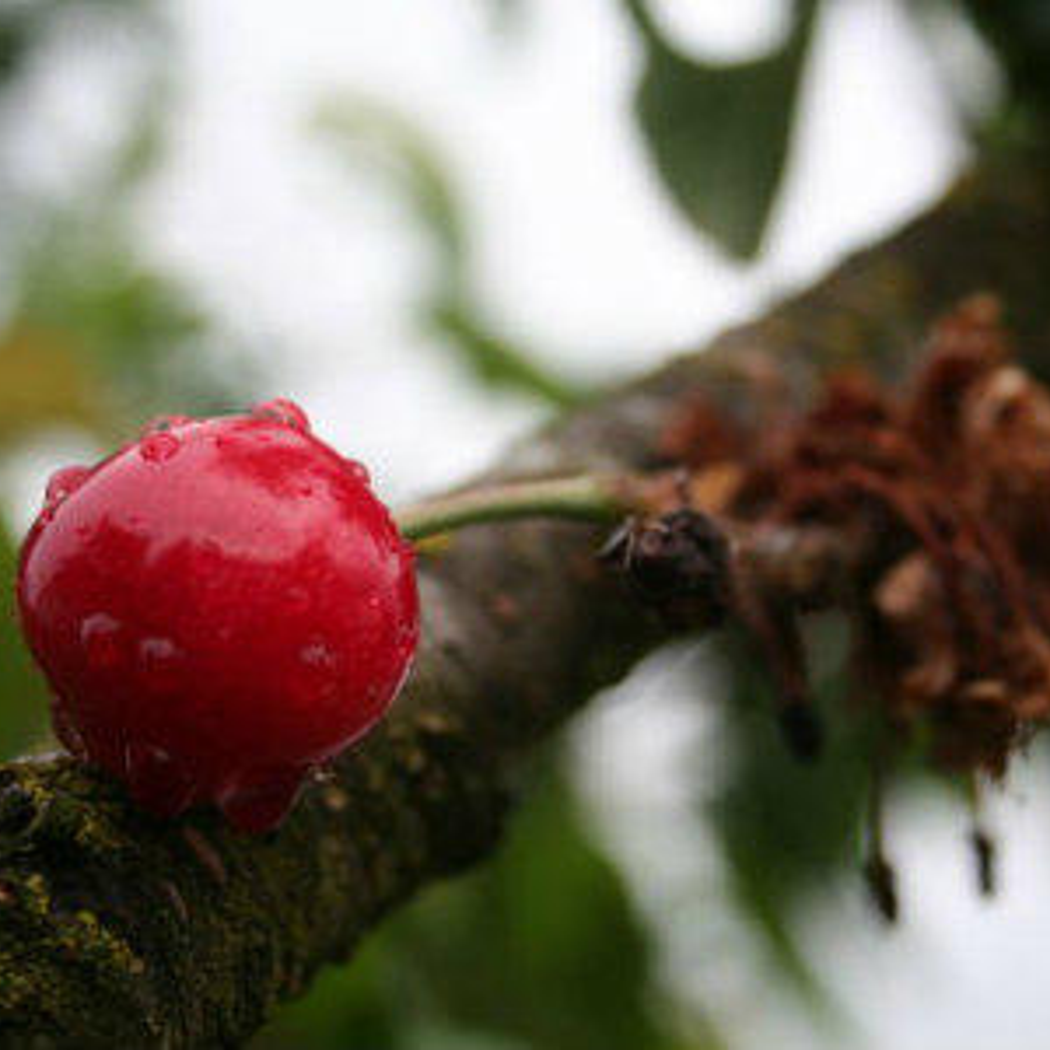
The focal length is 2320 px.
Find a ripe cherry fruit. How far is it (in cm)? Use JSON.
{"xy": [218, 610], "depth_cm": 11.1}
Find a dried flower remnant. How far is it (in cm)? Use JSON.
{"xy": [943, 526], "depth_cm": 14.0}
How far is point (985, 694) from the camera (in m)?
0.13
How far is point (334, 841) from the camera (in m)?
0.12
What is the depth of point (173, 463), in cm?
11.4
